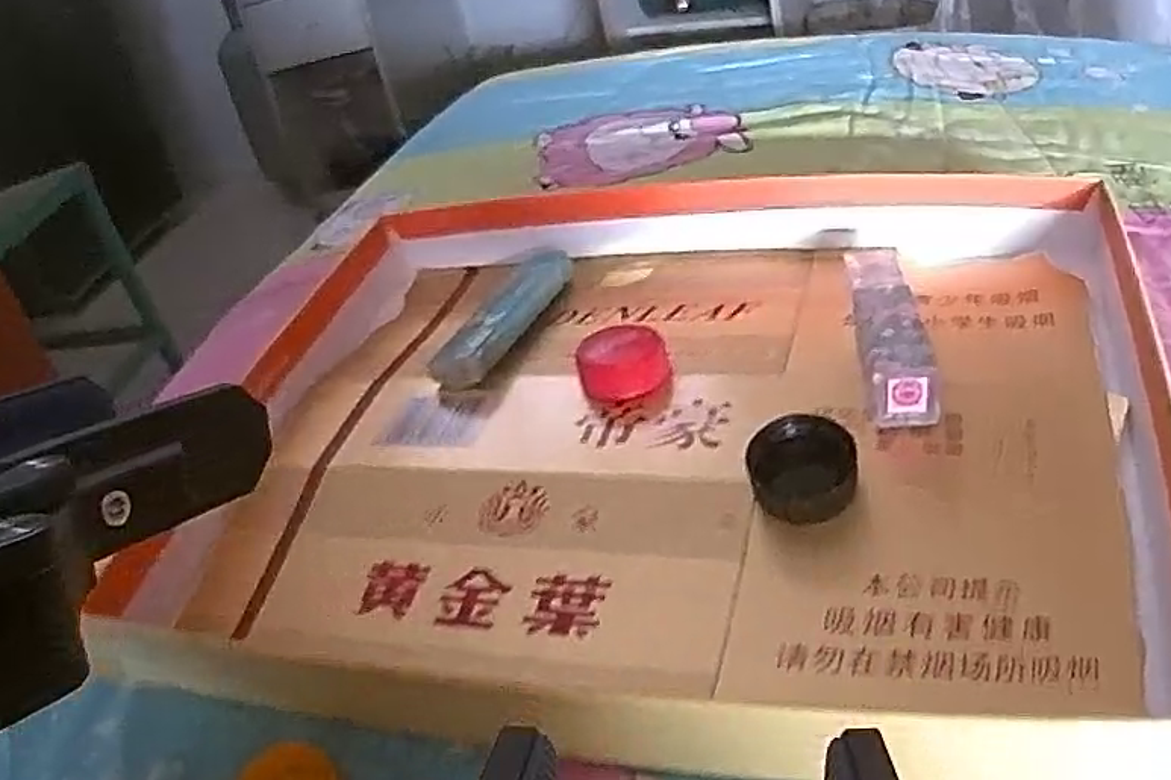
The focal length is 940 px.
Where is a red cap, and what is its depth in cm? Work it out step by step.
Position in the image: (626, 359)
Edge pixels: (580, 375), (668, 353)
Size in the image = √((668 − 580)² + (375 − 353)²) = 91 px
Physical size ≈ 2.9 cm
Distance from the camera = focal length × physical size / size in the image = 940 × 2.9 / 91 = 30.0 cm
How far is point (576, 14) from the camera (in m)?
1.802
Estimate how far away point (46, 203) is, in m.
1.217
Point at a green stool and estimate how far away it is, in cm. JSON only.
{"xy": [12, 215], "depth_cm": 118.9}
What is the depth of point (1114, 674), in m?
0.202
